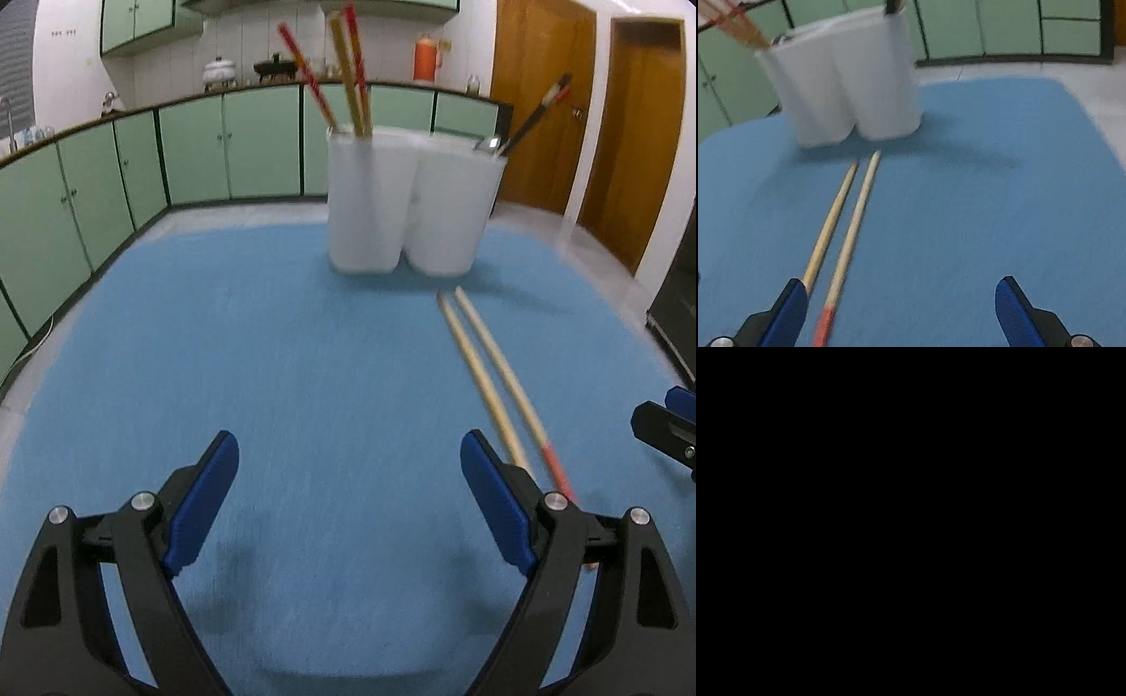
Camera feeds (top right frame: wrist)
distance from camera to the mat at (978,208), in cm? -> 21.5 cm
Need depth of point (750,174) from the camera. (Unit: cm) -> 32.8 cm
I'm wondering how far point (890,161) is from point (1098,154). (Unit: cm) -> 18.6 cm
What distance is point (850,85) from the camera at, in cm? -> 28.5 cm
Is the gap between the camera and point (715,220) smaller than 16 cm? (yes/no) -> no
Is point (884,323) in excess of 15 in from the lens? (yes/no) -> no
